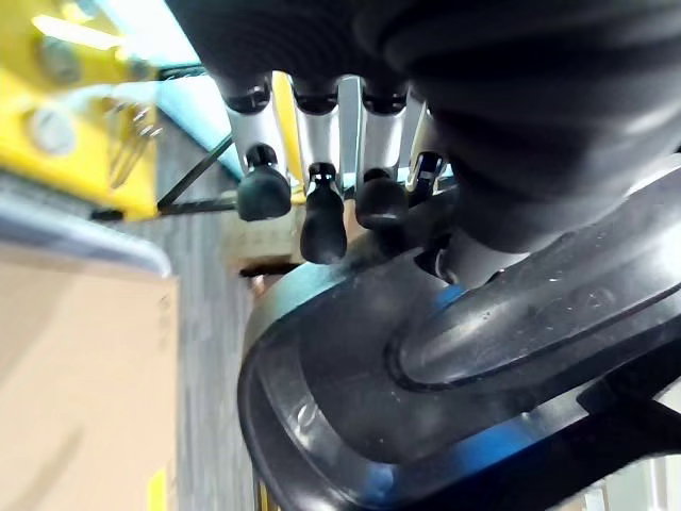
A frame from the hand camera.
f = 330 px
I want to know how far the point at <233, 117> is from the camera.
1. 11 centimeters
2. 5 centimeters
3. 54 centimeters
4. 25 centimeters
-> 1.
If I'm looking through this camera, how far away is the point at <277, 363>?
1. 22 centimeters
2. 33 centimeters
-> 1.
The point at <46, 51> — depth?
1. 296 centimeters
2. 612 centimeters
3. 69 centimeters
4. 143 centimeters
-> 3.
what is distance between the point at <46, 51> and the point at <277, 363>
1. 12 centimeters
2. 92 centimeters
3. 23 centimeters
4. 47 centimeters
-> 2.
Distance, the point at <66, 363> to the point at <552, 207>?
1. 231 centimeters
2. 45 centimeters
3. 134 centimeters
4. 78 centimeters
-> 2.
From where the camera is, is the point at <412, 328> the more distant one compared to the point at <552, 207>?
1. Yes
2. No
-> 1.
